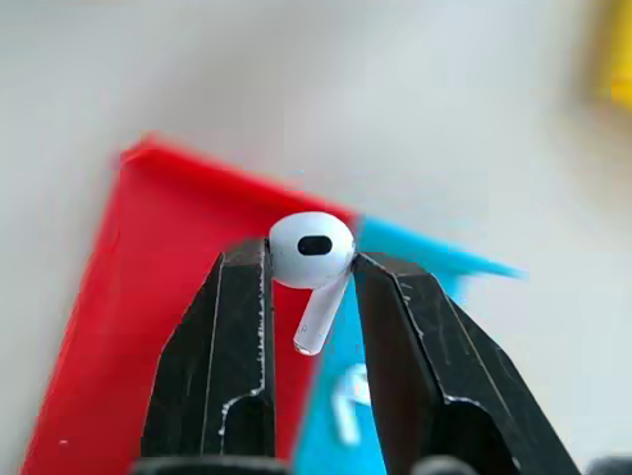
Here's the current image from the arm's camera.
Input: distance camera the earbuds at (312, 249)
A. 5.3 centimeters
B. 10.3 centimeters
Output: B
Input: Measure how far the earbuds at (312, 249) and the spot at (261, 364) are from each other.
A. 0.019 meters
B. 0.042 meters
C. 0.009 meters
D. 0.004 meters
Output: B
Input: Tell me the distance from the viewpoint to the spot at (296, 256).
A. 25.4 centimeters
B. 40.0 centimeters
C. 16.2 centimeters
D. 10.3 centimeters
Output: D
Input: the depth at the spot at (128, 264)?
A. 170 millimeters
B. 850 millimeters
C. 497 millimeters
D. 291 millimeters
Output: A
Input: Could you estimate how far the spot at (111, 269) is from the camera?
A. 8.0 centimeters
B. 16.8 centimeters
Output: B
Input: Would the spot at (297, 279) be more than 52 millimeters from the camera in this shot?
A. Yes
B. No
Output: A
